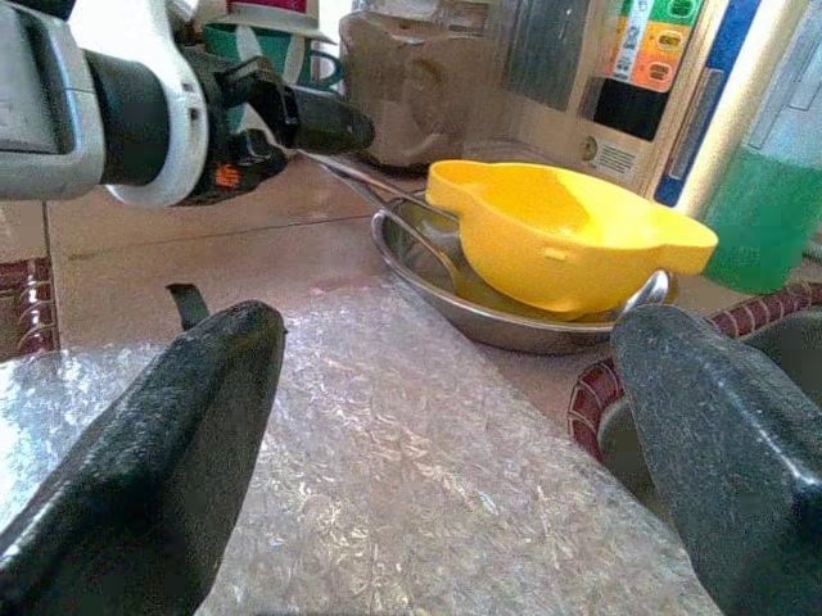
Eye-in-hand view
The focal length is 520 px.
Centring the yellow bowl located at column 563, row 240 horizontally in the frame: does it need to travel right or left? Left
Up or down: where is the shallow metal dish located at column 541, row 334 in the image relative to the yellow bowl located at column 563, row 240? Down
Is the yellow bowl located at column 563, row 240 over 11 inches across? True or false? False
